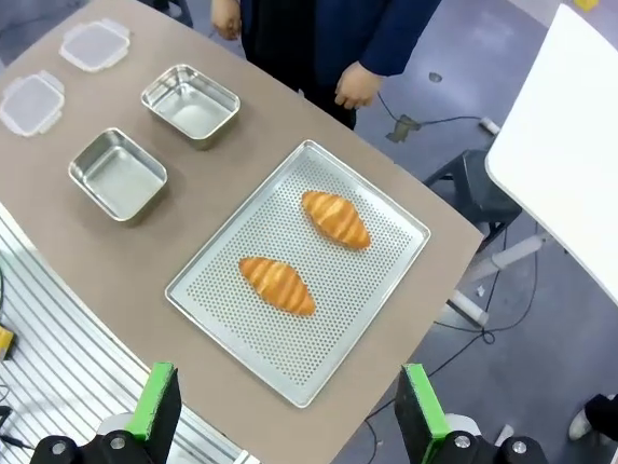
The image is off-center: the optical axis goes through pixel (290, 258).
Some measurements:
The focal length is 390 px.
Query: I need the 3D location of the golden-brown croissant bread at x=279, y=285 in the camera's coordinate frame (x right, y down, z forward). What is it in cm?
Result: (-1.8, 4.3, 62.3)
